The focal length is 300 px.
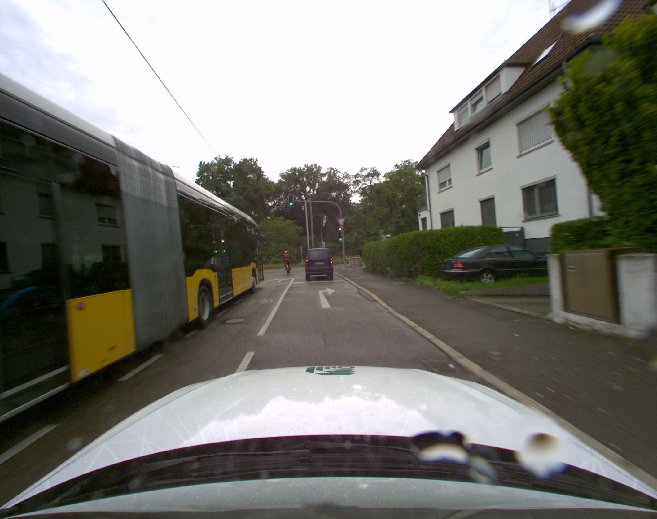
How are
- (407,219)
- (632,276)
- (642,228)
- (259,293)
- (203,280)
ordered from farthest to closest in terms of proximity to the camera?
(407,219) → (259,293) → (203,280) → (642,228) → (632,276)

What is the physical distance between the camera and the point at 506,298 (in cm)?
893

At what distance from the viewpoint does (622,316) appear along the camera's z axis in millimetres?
4377

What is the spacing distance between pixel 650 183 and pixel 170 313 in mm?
7741

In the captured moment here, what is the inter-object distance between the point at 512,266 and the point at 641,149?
20.9 ft

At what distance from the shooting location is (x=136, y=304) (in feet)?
14.1

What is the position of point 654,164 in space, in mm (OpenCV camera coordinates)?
(3914, -1127, 3596)

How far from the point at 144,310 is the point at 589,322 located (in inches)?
274

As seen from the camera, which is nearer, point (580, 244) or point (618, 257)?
point (618, 257)

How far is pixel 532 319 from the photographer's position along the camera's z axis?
5942 millimetres

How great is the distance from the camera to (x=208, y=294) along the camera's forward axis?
23.6 ft

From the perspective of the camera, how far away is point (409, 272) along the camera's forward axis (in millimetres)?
13303

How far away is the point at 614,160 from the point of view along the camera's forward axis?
478 centimetres

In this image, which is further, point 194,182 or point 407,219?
point 407,219

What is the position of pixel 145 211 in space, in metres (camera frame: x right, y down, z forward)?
(-2.85, -0.74, 4.65)

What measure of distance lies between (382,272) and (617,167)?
13.5 m

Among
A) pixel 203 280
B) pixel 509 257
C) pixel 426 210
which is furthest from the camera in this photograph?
pixel 426 210

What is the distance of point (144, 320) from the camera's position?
447cm

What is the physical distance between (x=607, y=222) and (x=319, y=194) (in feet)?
149

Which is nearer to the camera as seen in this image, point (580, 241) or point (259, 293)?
point (580, 241)

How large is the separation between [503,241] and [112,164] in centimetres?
1344

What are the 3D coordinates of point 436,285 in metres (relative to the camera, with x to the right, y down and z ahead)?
(3.80, 0.89, 10.59)

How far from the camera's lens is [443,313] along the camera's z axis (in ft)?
22.7
